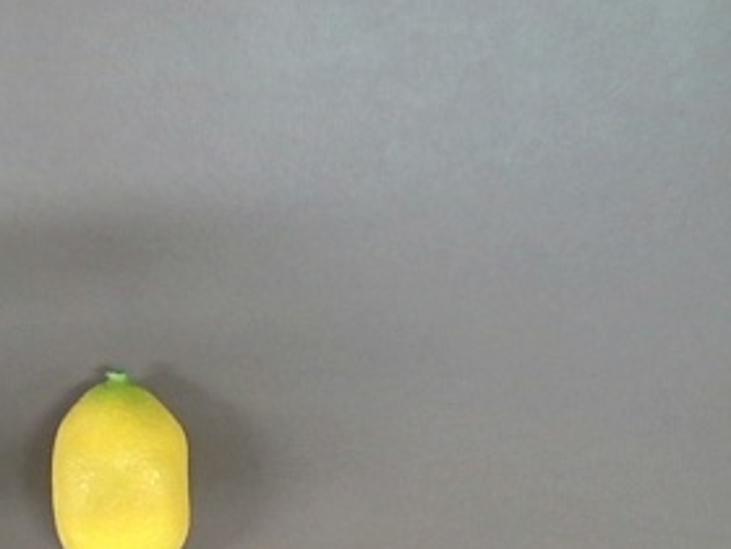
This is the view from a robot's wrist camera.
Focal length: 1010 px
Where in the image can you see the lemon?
(121, 484)
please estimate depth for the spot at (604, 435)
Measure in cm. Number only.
48.2
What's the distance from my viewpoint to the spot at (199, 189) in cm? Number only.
44.6
